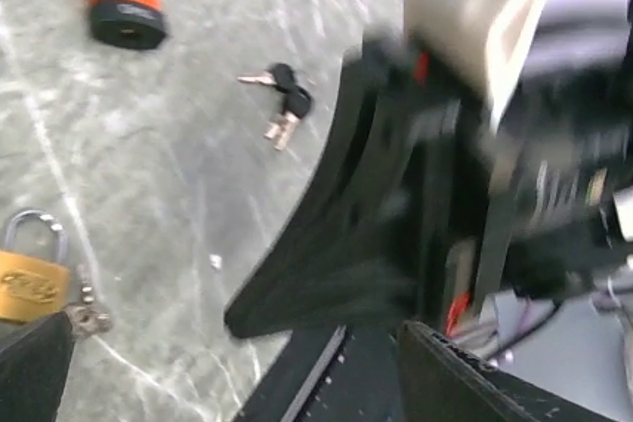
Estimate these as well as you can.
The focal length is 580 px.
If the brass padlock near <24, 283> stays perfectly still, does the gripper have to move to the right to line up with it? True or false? false
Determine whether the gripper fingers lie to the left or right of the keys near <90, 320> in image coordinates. right
